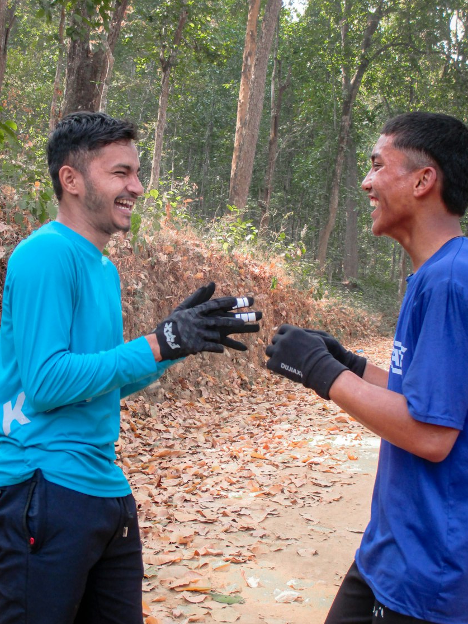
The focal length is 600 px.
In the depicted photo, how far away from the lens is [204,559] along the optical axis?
174 inches

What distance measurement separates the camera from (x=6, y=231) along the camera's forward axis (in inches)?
248

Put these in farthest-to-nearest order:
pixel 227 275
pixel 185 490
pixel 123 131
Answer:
pixel 227 275, pixel 185 490, pixel 123 131

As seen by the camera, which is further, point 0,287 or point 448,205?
point 0,287

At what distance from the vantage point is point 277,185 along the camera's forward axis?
3417 cm

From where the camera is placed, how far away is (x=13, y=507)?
2020mm

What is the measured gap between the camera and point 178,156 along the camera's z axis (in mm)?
34815

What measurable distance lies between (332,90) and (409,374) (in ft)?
86.0

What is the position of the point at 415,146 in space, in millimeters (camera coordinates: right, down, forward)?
(626, -570, 2091)

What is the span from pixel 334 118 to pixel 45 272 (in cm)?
2696

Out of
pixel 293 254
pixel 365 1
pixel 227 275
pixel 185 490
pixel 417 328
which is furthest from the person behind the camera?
pixel 365 1

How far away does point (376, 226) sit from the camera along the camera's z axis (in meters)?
2.25

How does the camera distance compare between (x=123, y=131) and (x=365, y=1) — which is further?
(x=365, y=1)

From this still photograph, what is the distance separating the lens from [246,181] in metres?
16.2

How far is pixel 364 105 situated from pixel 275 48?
20.4 ft

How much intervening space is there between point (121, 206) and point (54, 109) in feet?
29.2

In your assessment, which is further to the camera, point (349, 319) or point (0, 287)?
point (349, 319)

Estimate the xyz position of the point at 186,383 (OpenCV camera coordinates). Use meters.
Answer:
(-0.71, 1.07, 9.06)

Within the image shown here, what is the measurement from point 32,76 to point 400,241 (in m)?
28.1

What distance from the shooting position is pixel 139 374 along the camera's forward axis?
2103 mm

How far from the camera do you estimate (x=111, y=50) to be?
10405 mm

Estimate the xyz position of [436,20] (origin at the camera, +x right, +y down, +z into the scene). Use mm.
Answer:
(7981, -11437, 23854)

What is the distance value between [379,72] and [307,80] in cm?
318
